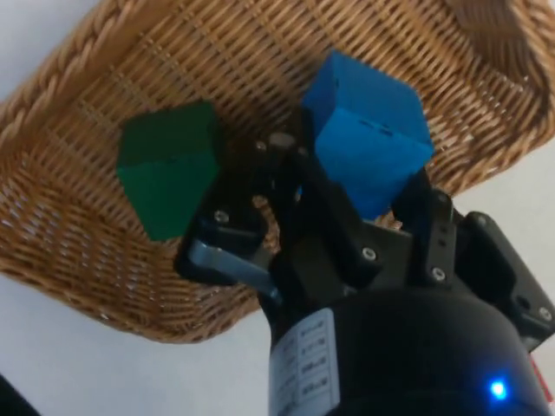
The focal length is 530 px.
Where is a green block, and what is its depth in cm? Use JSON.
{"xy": [166, 165], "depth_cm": 25.1}
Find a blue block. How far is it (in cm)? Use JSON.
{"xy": [368, 130], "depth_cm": 21.0}
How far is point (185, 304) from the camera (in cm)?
36.1
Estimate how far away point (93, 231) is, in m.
0.335
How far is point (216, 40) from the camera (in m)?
0.270
